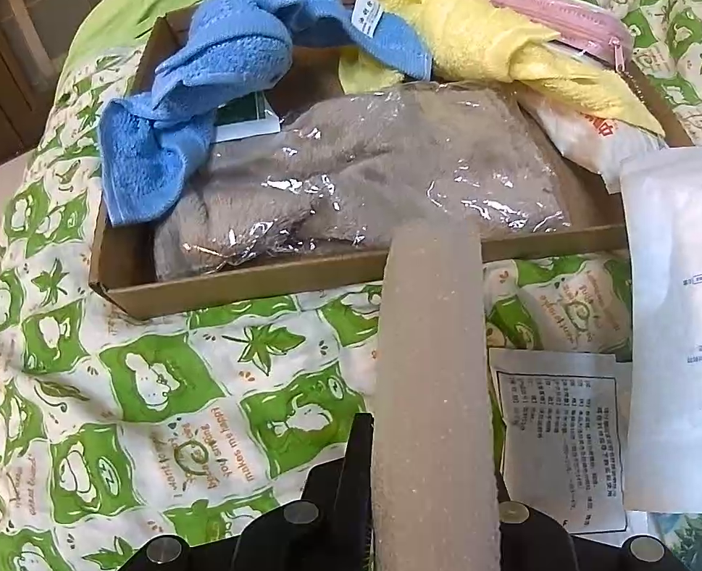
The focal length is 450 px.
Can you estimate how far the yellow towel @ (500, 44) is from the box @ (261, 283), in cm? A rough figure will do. 16 cm
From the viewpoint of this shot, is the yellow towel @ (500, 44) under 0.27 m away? yep
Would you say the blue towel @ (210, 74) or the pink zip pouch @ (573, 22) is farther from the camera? the pink zip pouch
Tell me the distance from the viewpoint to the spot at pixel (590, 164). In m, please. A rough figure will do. 0.19 m
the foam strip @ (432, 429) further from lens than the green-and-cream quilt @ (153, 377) nope
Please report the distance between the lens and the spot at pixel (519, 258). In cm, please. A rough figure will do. 19 cm
